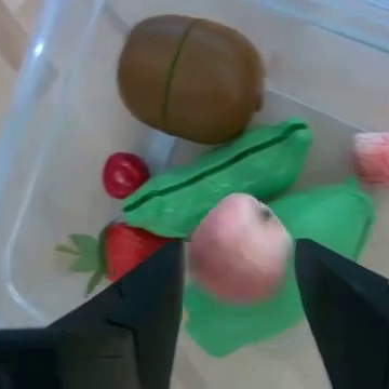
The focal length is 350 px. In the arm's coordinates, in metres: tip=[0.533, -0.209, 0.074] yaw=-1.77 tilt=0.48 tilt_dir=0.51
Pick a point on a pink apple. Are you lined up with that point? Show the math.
Pink apple: at (242, 259)
Going straight down, the gripper lands at: (251, 255)
Gap right in the image: about -0.001 m
Gap up in the image: about 0.000 m
Image right, in the arm's axes = (cos(yaw), sin(yaw)) = (cos(-1.77), sin(-1.77)) = (-0.198, -0.980)
Image up, in the arm's axes = (-sin(yaw), cos(yaw)) = (0.980, -0.198)
Move = gap right * image right + gap up * image up = -0.001 * (-0.198, -0.980) + 0.000 * (0.980, -0.198) = (0.000, 0.001) m
Target = tip + move = (0.533, -0.209) + (0.000, 0.001) = (0.533, -0.208) m
Distance to move = sqrt(0.000^2 + 0.001^2) = 0.001 m
Lined up (within 0.02 m)? 0.001 < 0.02, so yes
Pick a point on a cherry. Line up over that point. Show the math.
Cherry: at (125, 172)
Going straight down, the gripper lands at: (251, 255)
Gap right in the image: about -0.078 m
Gap up in the image: about 0.030 m
Image right, in the arm's axes = (cos(yaw), sin(yaw)) = (cos(-1.77), sin(-1.77)) = (-0.198, -0.980)
Image up, in the arm's axes = (-sin(yaw), cos(yaw)) = (0.980, -0.198)
Move = gap right * image right + gap up * image up = -0.078 * (-0.198, -0.980) + 0.030 * (0.980, -0.198) = (0.045, 0.070) m
Target = tip + move = (0.533, -0.209) + (0.045, 0.070) = (0.578, -0.139) m
Distance to move = sqrt(0.045^2 + 0.070^2) = 0.083 m
Lined up before moving (within 0.02 m)? 0.083 >= 0.02, so no
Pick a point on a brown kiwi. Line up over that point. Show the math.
Brown kiwi: at (188, 79)
Going straight down, the gripper lands at: (251, 255)
Gap right in the image: about -0.033 m
Gap up in the image: about 0.067 m
Image right, in the arm's axes = (cos(yaw), sin(yaw)) = (cos(-1.77), sin(-1.77)) = (-0.198, -0.980)
Image up, in the arm's axes = (-sin(yaw), cos(yaw)) = (0.980, -0.198)
Move = gap right * image right + gap up * image up = -0.033 * (-0.198, -0.980) + 0.067 * (0.980, -0.198) = (0.072, 0.019) m
Target = tip + move = (0.533, -0.209) + (0.072, 0.019) = (0.605, -0.190) m
Distance to move = sqrt(0.072^2 + 0.019^2) = 0.074 m
Lined up before moving (within 0.02 m)? 0.074 >= 0.02, so no
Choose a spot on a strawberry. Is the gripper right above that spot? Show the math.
Strawberry: at (125, 251)
Going straight down, the gripper lands at: (251, 255)
Gap right in the image: about -0.075 m
Gap up in the image: about -0.009 m
Image right, in the arm's axes = (cos(yaw), sin(yaw)) = (cos(-1.77), sin(-1.77)) = (-0.198, -0.980)
Image up, in the arm's axes = (-sin(yaw), cos(yaw)) = (0.980, -0.198)
Move = gap right * image right + gap up * image up = -0.075 * (-0.198, -0.980) + (-0.009) * (0.980, -0.198) = (0.006, 0.075) m
Target = tip + move = (0.533, -0.209) + (0.006, 0.075) = (0.539, -0.134) m
Distance to move = sqrt(0.006^2 + 0.075^2) = 0.075 m
Lined up (within 0.02 m)? 0.075 >= 0.02, so no
